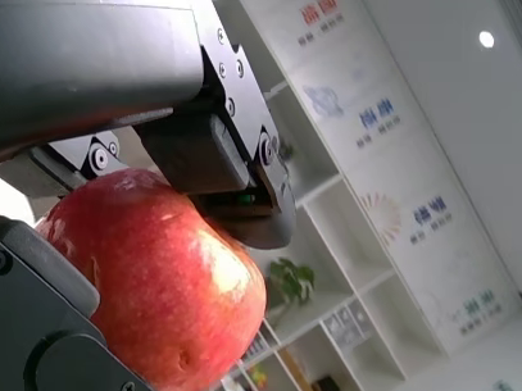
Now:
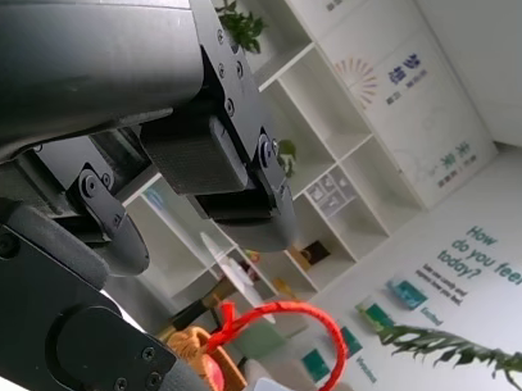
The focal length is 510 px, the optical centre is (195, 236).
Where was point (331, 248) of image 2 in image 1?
[343, 384]
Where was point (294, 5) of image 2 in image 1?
[325, 138]
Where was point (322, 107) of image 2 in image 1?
[344, 237]
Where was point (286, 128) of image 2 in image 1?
[306, 254]
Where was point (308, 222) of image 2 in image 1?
[321, 352]
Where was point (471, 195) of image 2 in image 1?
[496, 347]
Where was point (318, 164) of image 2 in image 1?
[336, 294]
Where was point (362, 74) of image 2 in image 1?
[387, 211]
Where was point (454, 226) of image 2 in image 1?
[478, 377]
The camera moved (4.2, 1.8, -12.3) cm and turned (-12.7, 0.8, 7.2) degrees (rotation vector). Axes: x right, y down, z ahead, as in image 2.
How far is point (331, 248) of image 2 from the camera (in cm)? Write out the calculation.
Same point in image 1: (343, 384)
Lens distortion: small
Without the rotation = (343, 384) rotated by (12.7, -0.8, -7.2) degrees = (340, 249)
Parallax in x = 340 − 331 = 9 px, too small to triangulate
Estimated depth ≈ 426.9 cm
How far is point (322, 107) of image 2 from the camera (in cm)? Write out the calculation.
Same point in image 1: (344, 237)
Lens distortion: small
Without the rotation = (344, 237) rotated by (12.7, -0.8, -7.2) degrees = (332, 104)
Parallax in x = 332 − 322 = 10 px
Pixels from centre = 332 − 195 = 137 px
Depth = (focal length × move right − pixels from centre × move ahead) ÷ parallax = (510 × 4.2 − 137 × (-12.3)) ÷ 10 = (2142 − (-1685.1)) ÷ 10 = 3827.1 ÷ 10 = 382.7 cm
